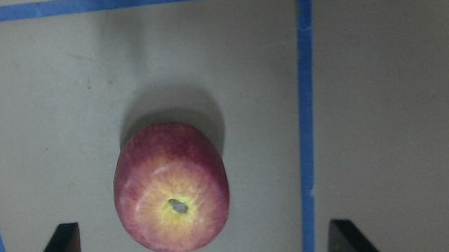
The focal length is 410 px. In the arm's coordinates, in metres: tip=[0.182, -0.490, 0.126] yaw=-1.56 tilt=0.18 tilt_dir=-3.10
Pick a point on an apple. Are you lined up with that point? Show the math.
Apple: at (170, 183)
Where the gripper would land: (190, 139)
Gap right in the image ≈ -0.012 m
Gap up in the image ≈ -0.018 m
Image right, in the arm's axes = (cos(yaw), sin(yaw)) = (cos(-1.56), sin(-1.56)) = (0.011, -1.000)
Image up, in the arm's axes = (-sin(yaw), cos(yaw)) = (1.000, 0.011)
Move = gap right · image right + gap up · image up = -0.012 · (0.011, -1.000) + (-0.018) · (1.000, 0.011) = (-0.018, 0.012) m
Goal = tip + move = (0.182, -0.490) + (-0.018, 0.012) = (0.164, -0.478) m
Length of the move = √((-0.018)² + 0.012²) = 0.022 m
Lined up (within 0.02 m)? 0.022 ≥ 0.02, so no
